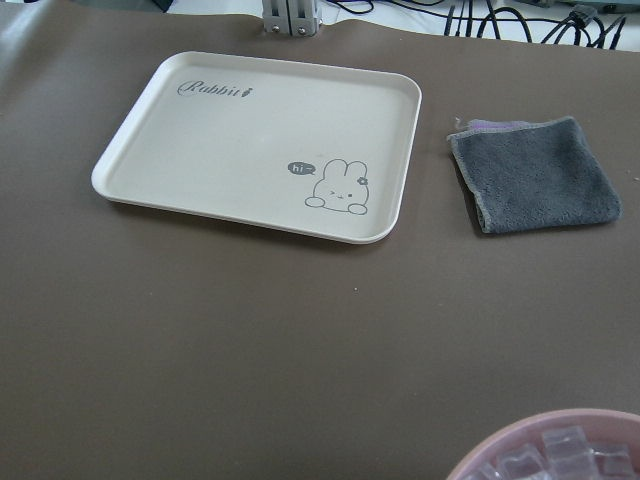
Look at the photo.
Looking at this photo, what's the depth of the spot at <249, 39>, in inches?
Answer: 22.9 in.
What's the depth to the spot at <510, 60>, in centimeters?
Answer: 52.9 cm.
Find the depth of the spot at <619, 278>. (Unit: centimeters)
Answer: 38.2 cm.
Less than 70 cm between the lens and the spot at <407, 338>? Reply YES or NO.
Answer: YES.
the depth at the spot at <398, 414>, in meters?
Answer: 0.338 m.
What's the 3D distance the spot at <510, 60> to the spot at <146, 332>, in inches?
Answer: 18.9 in.
